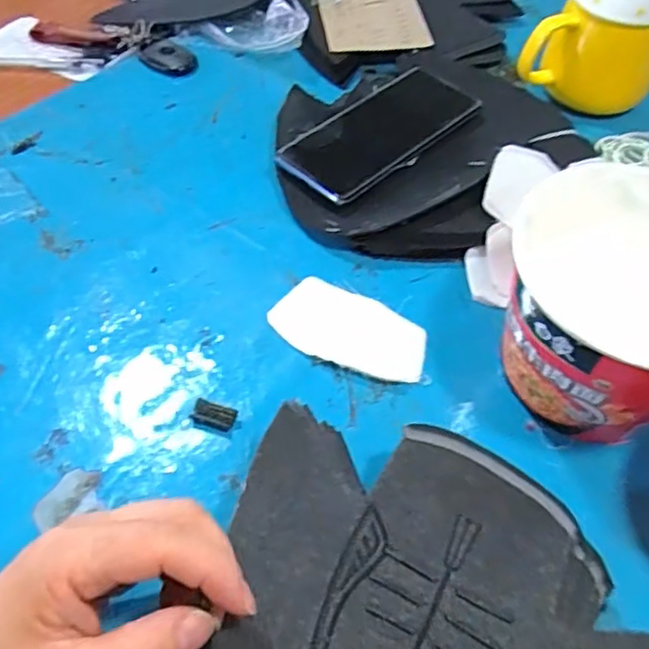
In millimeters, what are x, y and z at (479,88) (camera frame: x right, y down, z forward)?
(132, -202, 539)

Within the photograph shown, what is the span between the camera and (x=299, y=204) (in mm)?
468

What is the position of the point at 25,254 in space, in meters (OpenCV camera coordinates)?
(-0.206, -0.049, 0.454)

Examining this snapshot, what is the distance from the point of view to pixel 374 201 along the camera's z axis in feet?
1.483

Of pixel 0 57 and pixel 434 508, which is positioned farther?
pixel 0 57

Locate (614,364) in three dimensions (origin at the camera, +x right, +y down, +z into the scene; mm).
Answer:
(134, 18, 298)

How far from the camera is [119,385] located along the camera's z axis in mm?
399

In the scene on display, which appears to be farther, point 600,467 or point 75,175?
point 75,175

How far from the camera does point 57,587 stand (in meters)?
0.244

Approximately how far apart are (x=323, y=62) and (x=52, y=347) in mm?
336

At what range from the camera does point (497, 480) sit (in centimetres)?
32.0

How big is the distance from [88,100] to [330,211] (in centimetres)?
25.0

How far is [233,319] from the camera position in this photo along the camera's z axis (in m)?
0.424

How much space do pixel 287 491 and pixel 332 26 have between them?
0.433 m

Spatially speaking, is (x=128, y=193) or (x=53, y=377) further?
(x=128, y=193)

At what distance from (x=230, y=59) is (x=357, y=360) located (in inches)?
13.44

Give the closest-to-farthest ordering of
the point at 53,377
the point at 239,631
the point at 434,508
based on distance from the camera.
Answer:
the point at 239,631 → the point at 434,508 → the point at 53,377

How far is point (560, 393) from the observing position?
344 mm

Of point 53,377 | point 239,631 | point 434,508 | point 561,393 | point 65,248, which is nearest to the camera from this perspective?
point 239,631

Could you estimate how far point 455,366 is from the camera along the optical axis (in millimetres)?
403

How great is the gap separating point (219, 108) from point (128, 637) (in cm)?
42.0

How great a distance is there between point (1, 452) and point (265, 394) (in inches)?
5.83

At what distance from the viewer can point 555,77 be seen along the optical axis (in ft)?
1.720
